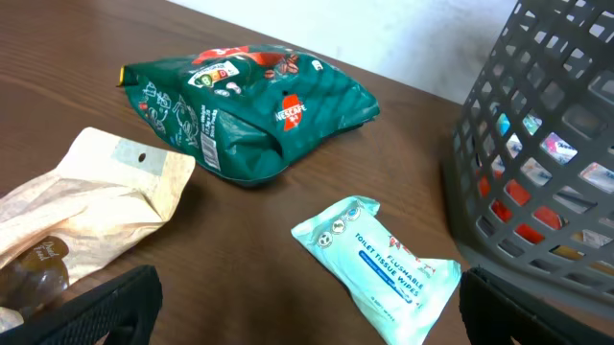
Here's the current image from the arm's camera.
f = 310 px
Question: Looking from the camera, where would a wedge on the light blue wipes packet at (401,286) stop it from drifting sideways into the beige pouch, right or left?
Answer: left

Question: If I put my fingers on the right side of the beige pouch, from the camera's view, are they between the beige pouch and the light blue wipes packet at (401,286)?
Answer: yes

